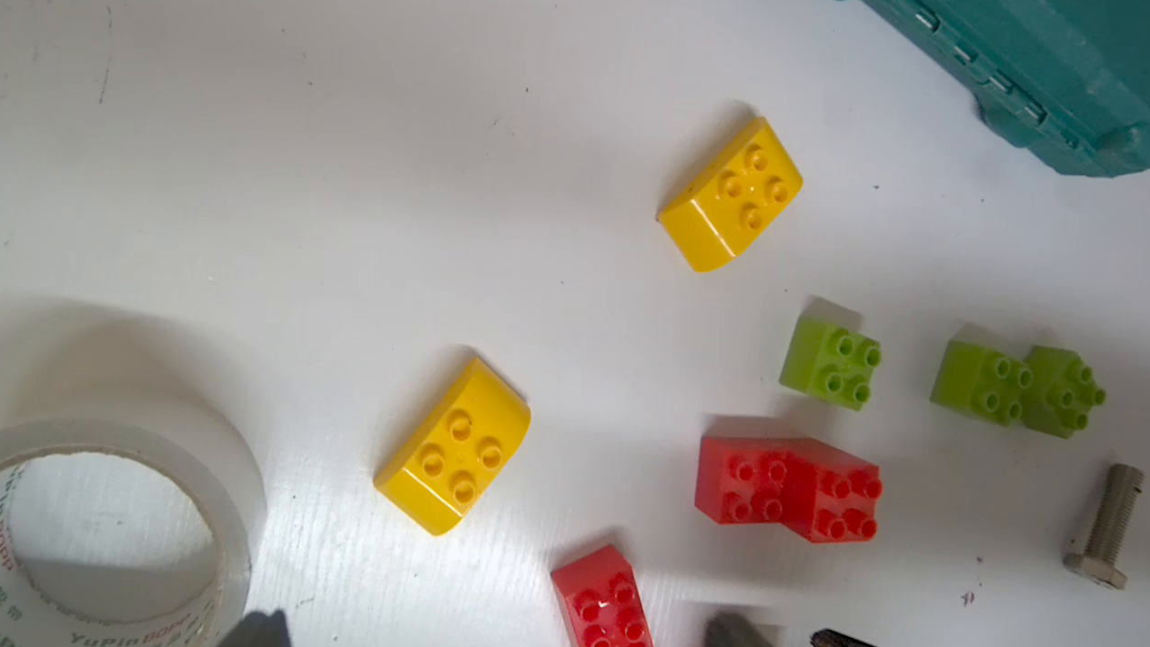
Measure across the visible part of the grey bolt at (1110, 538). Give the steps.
Actual size ≈ 6.4 cm
Edges: (1091, 578), (1143, 475)
Apparent size = sqrt((1143 - 1091)^2 + (578 - 475)^2) = 115 px
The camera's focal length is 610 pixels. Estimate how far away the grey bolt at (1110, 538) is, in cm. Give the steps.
Distance = focal length * actual size / apparent size = 610 * 6.4 / 115 = 33.9 cm
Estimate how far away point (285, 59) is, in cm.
22.3
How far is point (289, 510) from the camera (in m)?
0.24
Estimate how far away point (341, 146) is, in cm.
23.0
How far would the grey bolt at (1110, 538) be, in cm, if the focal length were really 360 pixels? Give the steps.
Distance = focal length * actual size / apparent size = 360 * 6.4 / 115 = 20.0 cm
